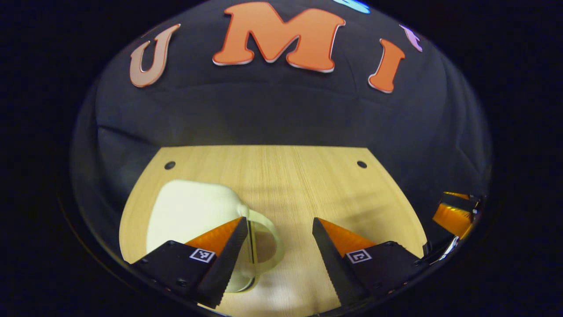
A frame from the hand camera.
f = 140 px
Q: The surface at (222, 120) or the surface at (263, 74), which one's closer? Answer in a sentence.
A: It's the surface at (263, 74).
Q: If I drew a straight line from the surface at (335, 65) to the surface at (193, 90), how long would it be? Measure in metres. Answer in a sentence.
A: I get 0.464 m.
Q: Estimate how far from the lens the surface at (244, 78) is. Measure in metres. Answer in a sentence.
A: The depth is 0.338 m.
